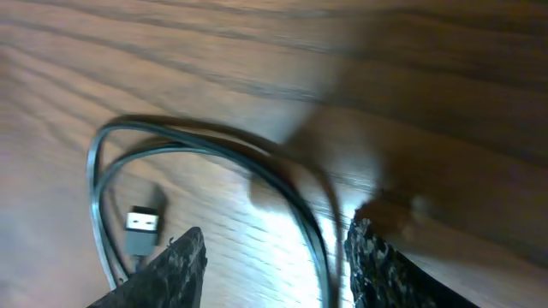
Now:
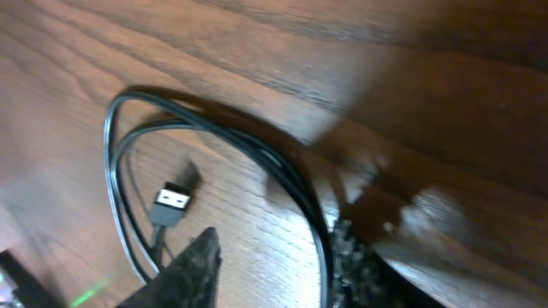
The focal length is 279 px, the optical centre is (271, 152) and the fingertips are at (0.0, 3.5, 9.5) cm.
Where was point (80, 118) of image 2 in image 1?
[52, 160]
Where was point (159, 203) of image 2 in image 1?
[130, 229]
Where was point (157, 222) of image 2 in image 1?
[134, 252]
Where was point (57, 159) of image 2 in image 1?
[27, 203]
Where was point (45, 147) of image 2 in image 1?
[13, 191]
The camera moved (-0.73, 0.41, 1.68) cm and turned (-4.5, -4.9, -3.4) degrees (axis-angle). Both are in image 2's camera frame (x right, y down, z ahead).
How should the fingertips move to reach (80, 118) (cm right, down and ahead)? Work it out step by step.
Match in image 1: (52, 160)
Lens distortion: small
Corrected for the turn = (52, 160) rotated by (4.5, 4.9, 3.4) degrees = (88, 127)
Shift in y = 127 - 118 = 9 px, too small to triangulate
Estimated depth ≈ 16.7 cm
Right of the camera = (x - centre x) * depth / focal length = (80 - 271) * 16.7 / 279 = -11.4 cm
Down from the camera = (y - centre y) * depth / focal length = (118 - 152) * 16.7 / 279 = -2.0 cm
From the fingertips = (right, down, depth) - fingertips = (-11.4, -2.0, 16.7) - (0.0, 3.5, 9.5) = (-11.4, -5.5, 7.2) cm
If I closed now, would that point be between the fingertips? no
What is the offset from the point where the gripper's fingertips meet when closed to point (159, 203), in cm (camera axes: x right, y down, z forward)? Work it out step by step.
Match in image 1: (130, 229)
Lens distortion: small
Corrected for the turn = (130, 229) rotated by (4.5, 4.9, 3.4) degrees = (157, 196)
Shift in y = 196 - 203 = -7 px, too small to triangulate
Estimated depth ≈ 12.9 cm
Right of the camera = (x - centre x) * depth / focal length = (159 - 271) * 12.9 / 279 = -5.2 cm
Down from the camera = (y - centre y) * depth / focal length = (203 - 152) * 12.9 / 279 = 2.4 cm
From the fingertips = (right, down, depth) - fingertips = (-5.2, 2.4, 12.9) - (0.0, 3.5, 9.5) = (-5.2, -1.1, 3.4) cm
If I closed now, would that point be between the fingertips? no
